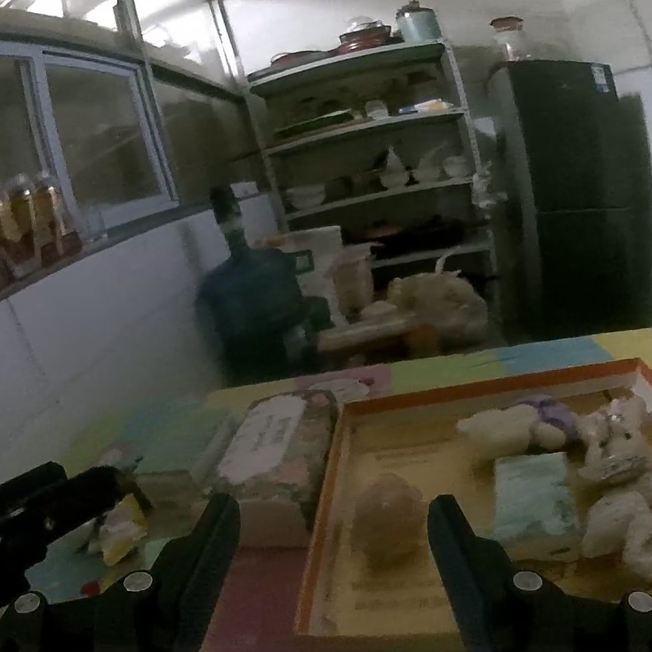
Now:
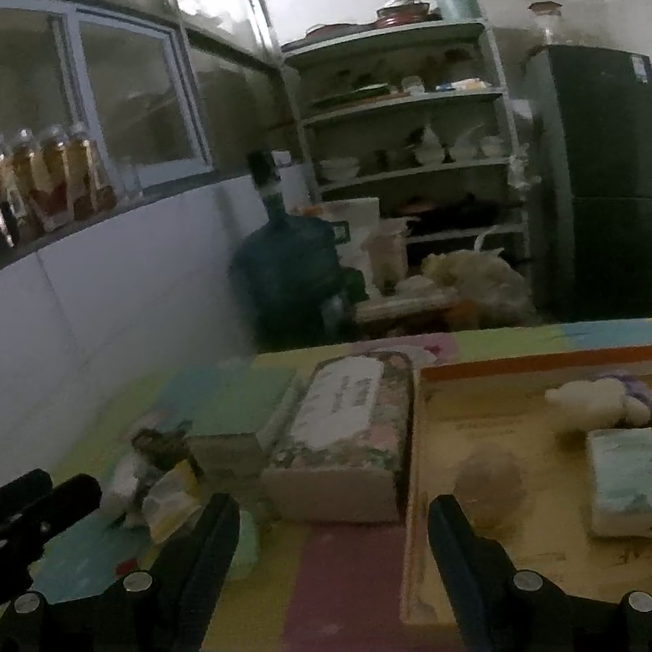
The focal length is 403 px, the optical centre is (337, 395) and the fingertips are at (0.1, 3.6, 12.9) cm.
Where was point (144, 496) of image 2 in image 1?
[101, 525]
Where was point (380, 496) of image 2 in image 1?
[290, 525]
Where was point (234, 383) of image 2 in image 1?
[176, 423]
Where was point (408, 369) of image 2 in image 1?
[331, 405]
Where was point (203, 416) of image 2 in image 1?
[152, 452]
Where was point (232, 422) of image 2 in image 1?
[170, 460]
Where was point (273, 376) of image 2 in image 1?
[210, 416]
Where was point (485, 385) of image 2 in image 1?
[408, 416]
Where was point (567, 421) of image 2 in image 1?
[478, 450]
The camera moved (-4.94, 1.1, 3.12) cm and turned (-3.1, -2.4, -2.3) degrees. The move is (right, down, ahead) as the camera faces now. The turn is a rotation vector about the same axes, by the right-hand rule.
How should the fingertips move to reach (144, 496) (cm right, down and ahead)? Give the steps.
Match in image 1: (101, 525)
Lens distortion: too large to triangulate
Depth ≈ 28.7 cm
Right of the camera ≈ -15.3 cm
Down from the camera ≈ 8.0 cm
Offset = (right, down, depth) − fingertips = (-15.3, 8.0, 28.7) − (0.1, 3.6, 12.9) = (-15.4, 4.4, 15.8) cm
Between the fingers? no
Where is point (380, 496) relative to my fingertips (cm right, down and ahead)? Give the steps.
Match in image 1: (290, 525)
Lens distortion: small
With the camera's turn undone = (290, 525) rotated by (3.1, 2.4, 2.3) degrees = (303, 499)
Disparity in x = 303 − 380 = -77 px
Pixels from centre = 303 − 337 = -34 px
Depth = (focal length × move right − pixels from centre × move ahead) / disparity = (403 × (-4.94) − (-34) × 3.12) / (-77) = (-1990.82 − (-106.08)) / (-77) = -1884.74 / (-77) = 24.5 cm
Right of the camera ≈ 2.7 cm
Down from the camera ≈ 6.3 cm
Offset = (right, down, depth) − fingertips = (2.7, 6.3, 24.5) − (0.1, 3.6, 12.9) = (2.6, 2.7, 11.6) cm
Between the fingers? no
